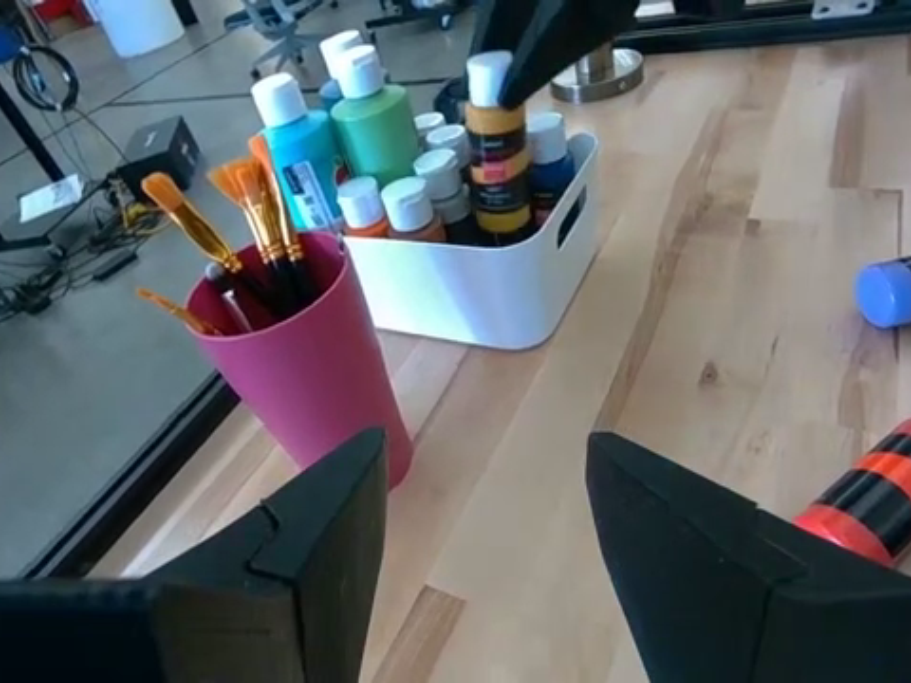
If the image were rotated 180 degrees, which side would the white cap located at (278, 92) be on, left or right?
Right
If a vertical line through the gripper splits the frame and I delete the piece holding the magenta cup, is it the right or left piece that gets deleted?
Left
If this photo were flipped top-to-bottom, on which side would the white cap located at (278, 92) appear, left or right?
Left
